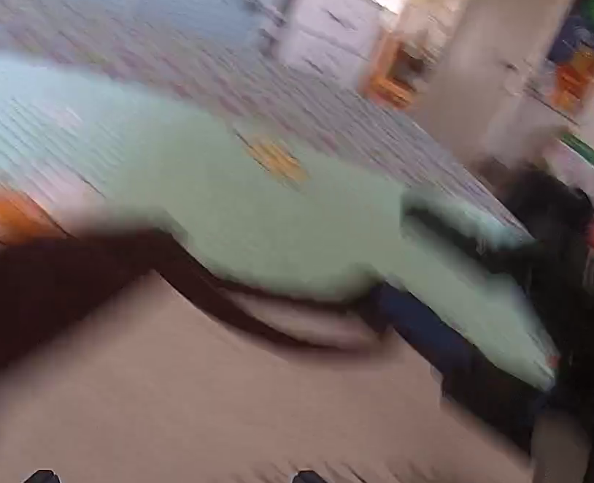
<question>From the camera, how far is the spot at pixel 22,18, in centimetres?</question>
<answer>81.6 centimetres</answer>
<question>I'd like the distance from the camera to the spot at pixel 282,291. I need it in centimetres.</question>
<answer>39.3 centimetres</answer>
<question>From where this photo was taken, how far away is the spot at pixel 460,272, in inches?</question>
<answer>25.4 inches</answer>
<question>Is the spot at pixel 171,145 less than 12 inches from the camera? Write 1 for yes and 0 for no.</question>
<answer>0</answer>
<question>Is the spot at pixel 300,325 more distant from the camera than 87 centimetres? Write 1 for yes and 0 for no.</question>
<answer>0</answer>
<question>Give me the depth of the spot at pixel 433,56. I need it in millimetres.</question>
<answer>3194 millimetres</answer>
